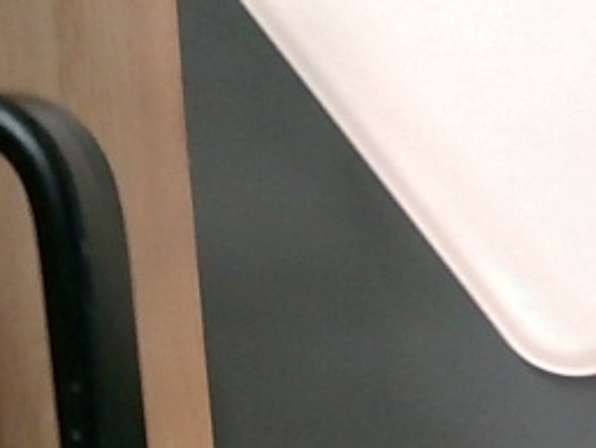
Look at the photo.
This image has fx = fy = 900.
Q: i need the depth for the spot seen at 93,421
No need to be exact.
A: approx. 120 millimetres
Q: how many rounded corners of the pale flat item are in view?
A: just one
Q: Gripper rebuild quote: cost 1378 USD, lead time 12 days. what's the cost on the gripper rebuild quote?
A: The quote puts the rebuild at 1378 USD.
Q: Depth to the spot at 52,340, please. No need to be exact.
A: approx. 122 millimetres
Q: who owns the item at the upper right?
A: Can't tell who owns it from a photo.
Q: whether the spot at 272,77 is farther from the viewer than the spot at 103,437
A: yes
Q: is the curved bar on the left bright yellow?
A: No, the curved bar on the left is black.
